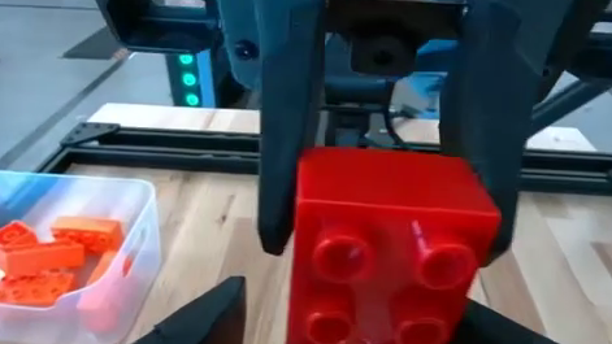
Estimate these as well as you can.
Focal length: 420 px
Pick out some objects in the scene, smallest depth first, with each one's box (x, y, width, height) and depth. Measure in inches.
orange toy brick: [77, 252, 52, 80]; 12.7 in
orange toy brick: [51, 217, 72, 36]; 15.7 in

